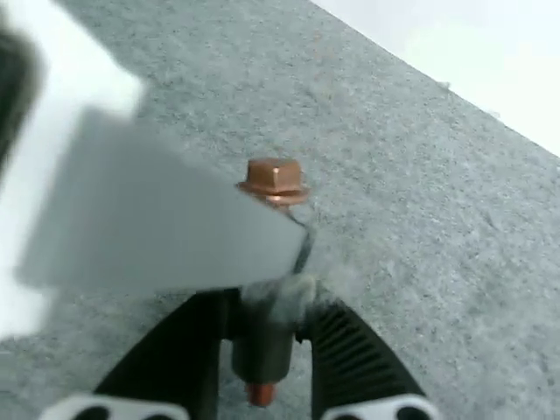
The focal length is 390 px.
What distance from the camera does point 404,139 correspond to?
1.171ft

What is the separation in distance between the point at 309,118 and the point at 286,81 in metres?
0.06

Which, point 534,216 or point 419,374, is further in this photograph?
point 534,216

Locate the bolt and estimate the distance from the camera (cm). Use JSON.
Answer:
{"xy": [274, 180], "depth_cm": 11.9}

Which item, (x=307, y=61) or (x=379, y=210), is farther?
(x=307, y=61)

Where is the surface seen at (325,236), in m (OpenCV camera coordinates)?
(0.022, 0.017, 0.252)

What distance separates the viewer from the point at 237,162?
28.1 centimetres

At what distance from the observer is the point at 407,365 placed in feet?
0.67

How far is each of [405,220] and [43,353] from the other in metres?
0.23

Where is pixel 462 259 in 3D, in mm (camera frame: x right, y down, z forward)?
(116, 33, 268)

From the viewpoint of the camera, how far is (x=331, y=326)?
0.10 m

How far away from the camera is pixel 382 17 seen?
482 millimetres

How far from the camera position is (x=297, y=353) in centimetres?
19.5

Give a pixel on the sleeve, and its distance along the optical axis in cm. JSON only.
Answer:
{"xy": [263, 346], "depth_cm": 11.6}

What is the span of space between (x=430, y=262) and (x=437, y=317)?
41 millimetres

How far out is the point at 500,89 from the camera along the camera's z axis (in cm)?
42.1

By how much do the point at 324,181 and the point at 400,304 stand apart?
10.4 centimetres

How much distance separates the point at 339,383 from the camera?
0.280 ft

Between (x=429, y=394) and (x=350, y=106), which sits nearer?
(x=429, y=394)
